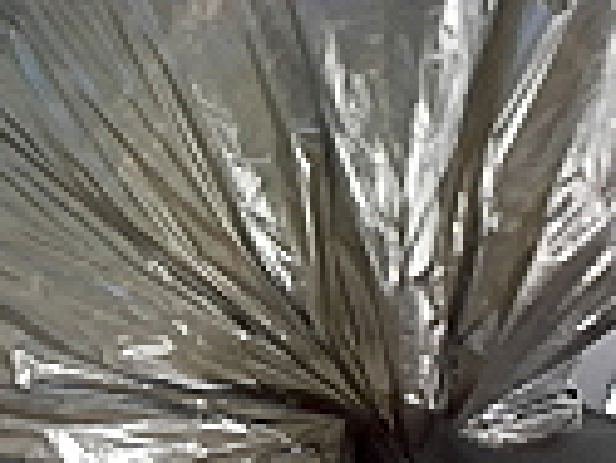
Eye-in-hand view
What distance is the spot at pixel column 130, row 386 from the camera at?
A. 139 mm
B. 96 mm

A

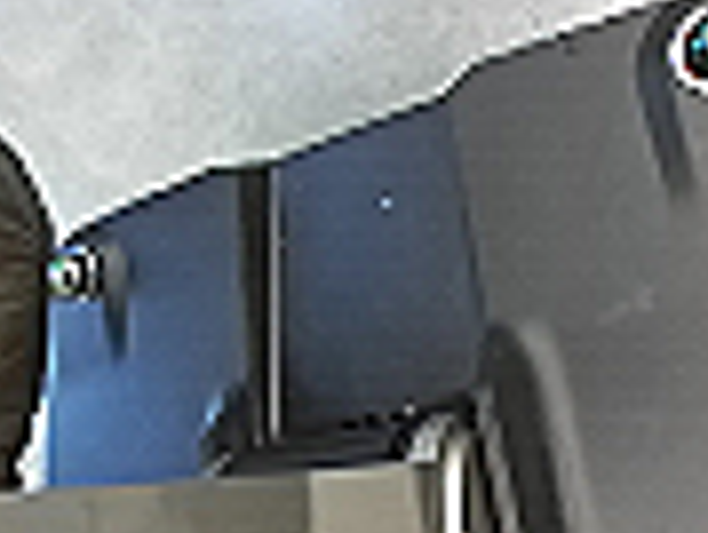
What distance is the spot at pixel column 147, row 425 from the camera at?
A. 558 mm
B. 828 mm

A

